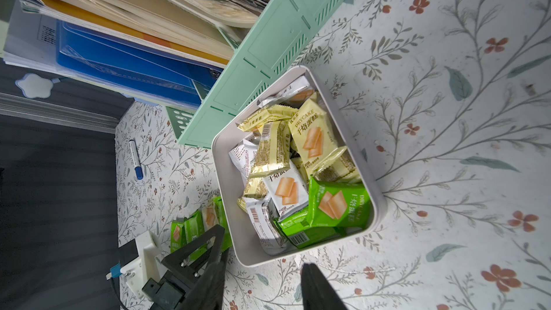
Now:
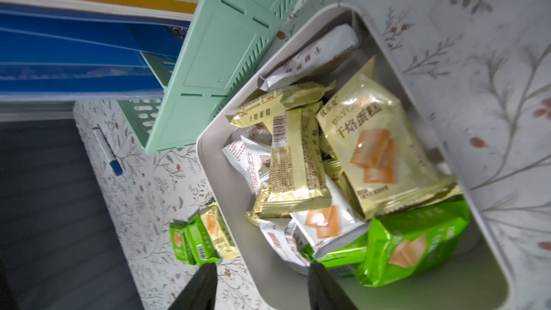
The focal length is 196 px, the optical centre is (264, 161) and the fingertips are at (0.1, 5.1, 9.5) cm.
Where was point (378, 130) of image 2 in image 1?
[316, 127]
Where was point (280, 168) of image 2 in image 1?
[262, 151]
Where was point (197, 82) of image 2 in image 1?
[222, 101]
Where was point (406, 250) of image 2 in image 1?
[331, 203]
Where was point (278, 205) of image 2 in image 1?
[258, 175]
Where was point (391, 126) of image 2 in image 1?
[321, 125]
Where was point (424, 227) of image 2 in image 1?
[341, 187]
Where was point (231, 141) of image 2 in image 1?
[236, 146]
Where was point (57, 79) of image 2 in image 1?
[140, 81]
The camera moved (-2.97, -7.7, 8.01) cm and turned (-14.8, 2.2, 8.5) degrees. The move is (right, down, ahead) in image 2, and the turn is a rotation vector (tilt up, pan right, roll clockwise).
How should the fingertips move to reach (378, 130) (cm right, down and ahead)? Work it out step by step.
In image 1: (316, 127)
Lens distortion: small
Without the rotation = (316, 127) rotated by (14.8, -2.2, -8.5) degrees = (302, 64)
Disparity in x = 302 - 378 = -76 px
Pixels from centre = 302 - 264 = 38 px
Depth = (focal length * move right - pixels from centre * move ahead) / disparity = (196 * (-2.97) - 38 * 8.01) / (-76) = (-582.12 - 304.38) / (-76) = -886.5 / (-76) = 11.7 cm
Right of the camera ~ 6.8 cm
Down from the camera ~ -1.7 cm
From the fingertips = (right, down, depth) - fingertips = (6.8, -1.7, 11.7) - (0.1, 5.1, 9.5) = (6.7, -6.8, 2.2) cm
Between the fingers? no
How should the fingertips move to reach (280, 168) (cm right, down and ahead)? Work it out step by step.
In image 1: (262, 151)
Lens distortion: small
Without the rotation = (262, 151) rotated by (14.8, -2.2, -8.5) degrees = (249, 100)
Disparity in y = 100 - 168 = -68 px
Pixels from centre = 100 - 161 = -61 px
Depth = (focal length * move down - pixels from centre * move ahead) / disparity = (196 * (-7.7) - (-61) * 8.01) / (-68) = (-1509.2 - (-488.61)) / (-68) = -1020.59 / (-68) = 15.0 cm
Right of the camera = (x - centre x) * depth / focal length = (280 - 264) * 15.0 / 196 = 1.2 cm
Down from the camera = (y - centre y) * depth / focal length = (168 - 161) * 15.0 / 196 = 0.5 cm
From the fingertips = (right, down, depth) - fingertips = (1.2, 0.5, 15.0) - (0.1, 5.1, 9.5) = (1.1, -4.6, 5.5) cm
Between the fingers? no
